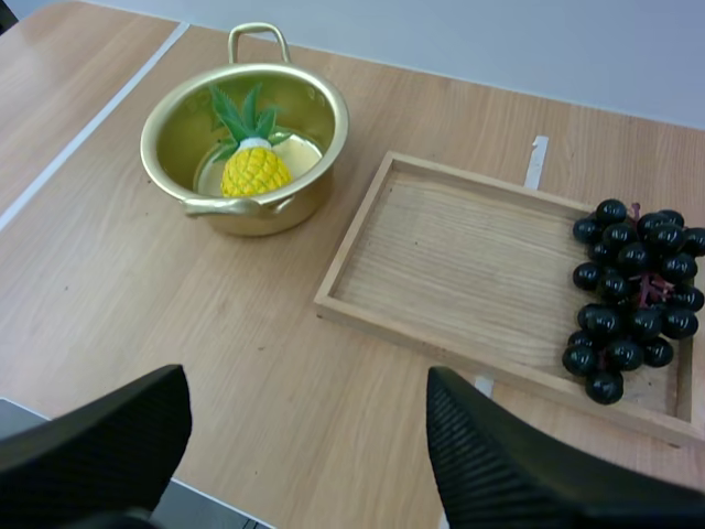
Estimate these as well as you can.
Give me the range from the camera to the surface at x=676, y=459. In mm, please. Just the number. 270
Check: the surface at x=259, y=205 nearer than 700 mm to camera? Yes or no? Yes.
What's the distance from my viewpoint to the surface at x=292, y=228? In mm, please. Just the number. 372
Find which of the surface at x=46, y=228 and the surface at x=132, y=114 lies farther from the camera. surface at x=132, y=114
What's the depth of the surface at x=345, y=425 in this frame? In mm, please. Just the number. 289
